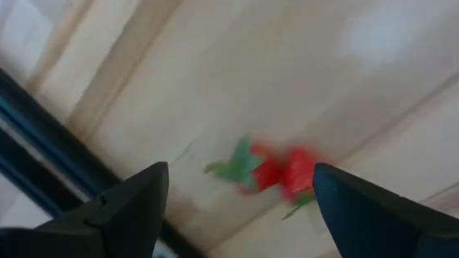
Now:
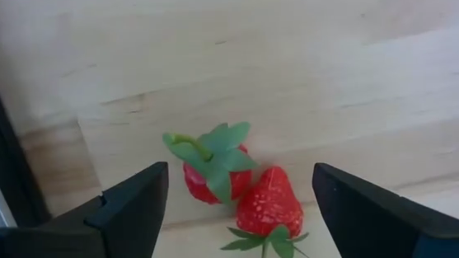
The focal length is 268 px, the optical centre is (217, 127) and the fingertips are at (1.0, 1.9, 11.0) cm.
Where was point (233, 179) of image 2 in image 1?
[258, 173]
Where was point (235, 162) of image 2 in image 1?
[252, 161]
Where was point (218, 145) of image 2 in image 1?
[239, 155]
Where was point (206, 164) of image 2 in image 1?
[237, 173]
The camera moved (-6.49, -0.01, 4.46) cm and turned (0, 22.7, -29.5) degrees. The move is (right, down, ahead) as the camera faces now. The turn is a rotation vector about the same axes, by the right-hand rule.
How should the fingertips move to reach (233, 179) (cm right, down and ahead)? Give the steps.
Same point in image 1: (258, 173)
Lens distortion: small
Corrected for the turn = (258, 173) rotated by (0, -22.7, 29.5) degrees = (125, 162)
Parallax in x = 125 − 233 = -108 px
Pixels from centre = 125 − 217 = -92 px
Depth = (focal length × move right − pixels from centre × move ahead) / parallax = (268 × (-6.49) − (-92) × 4.46) / (-108) = (-1739.32 − (-410.32)) / (-108) = -1329 / (-108) = 12.3 cm
Right of the camera = (x − centre x) × depth / focal length = (233 − 217) × 12.3 / 268 = 0.7 cm
Down from the camera = (y − centre y) × depth / focal length = (179 − 127) × 12.3 / 268 = 2.4 cm
From the fingertips = (right, down, depth) − fingertips = (0.7, 2.4, 12.3) − (1.0, 1.9, 11.0) = (-0.3, 0.5, 1.3) cm
Would closing now pinch that exact spot? maybe
